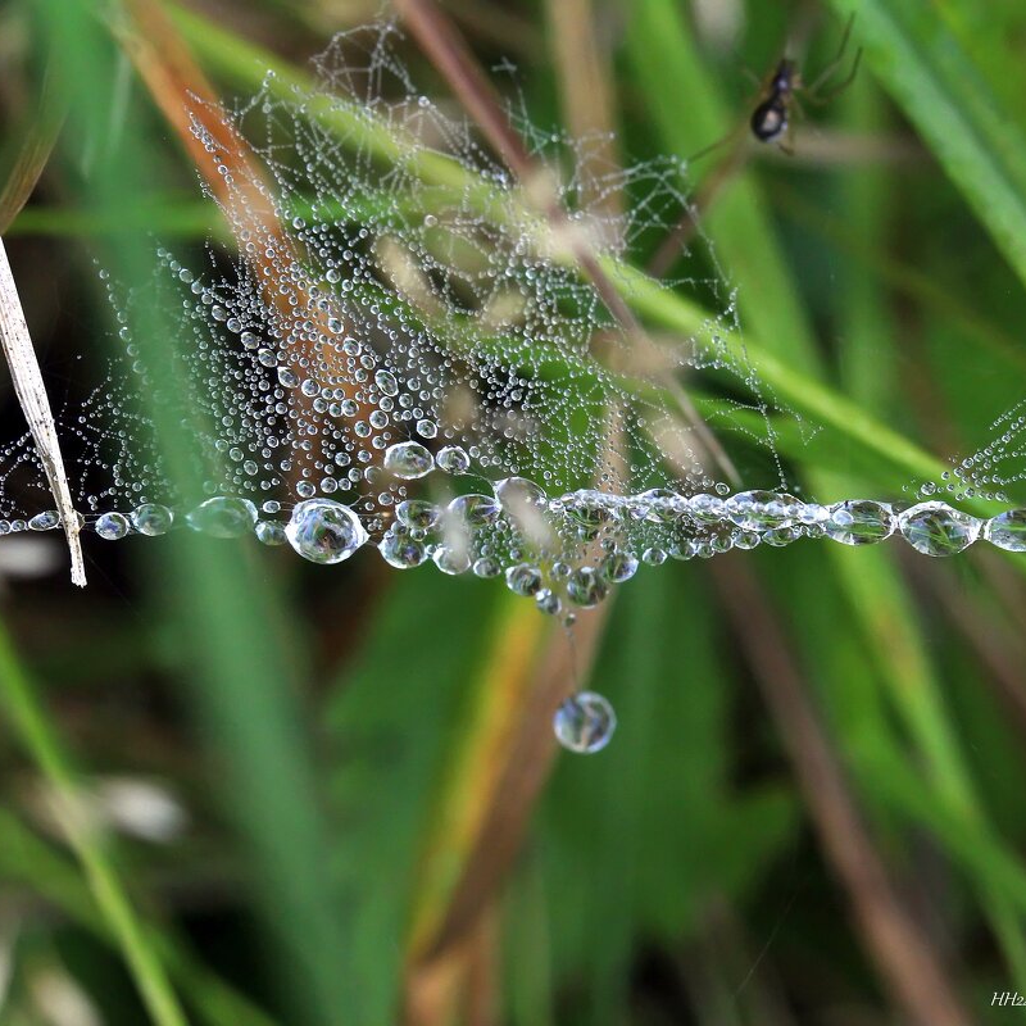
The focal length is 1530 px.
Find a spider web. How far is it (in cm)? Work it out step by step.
Location: (416, 318)
Endpoints: (121, 325), (730, 307)
Size in the image = √((730 - 121)² + (325 - 307)²) = 609 px
Physical size ≈ 3.5 cm
Depth = focal length · physical size / size in the image = 1530 · 3.5 / 609 = 8.8 cm
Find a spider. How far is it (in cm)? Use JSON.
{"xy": [793, 85], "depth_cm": 10.6}
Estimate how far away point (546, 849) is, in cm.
11.6
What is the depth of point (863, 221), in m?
0.120
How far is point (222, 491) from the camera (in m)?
0.082
